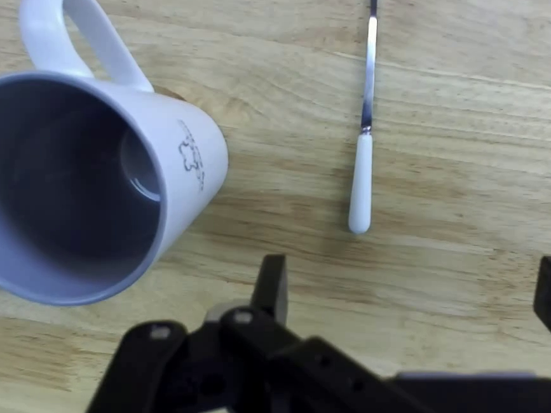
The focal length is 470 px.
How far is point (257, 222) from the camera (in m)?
0.298
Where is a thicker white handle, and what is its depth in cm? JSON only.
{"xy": [363, 171], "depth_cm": 27.9}
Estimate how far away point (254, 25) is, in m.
0.269
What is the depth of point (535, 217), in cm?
29.2
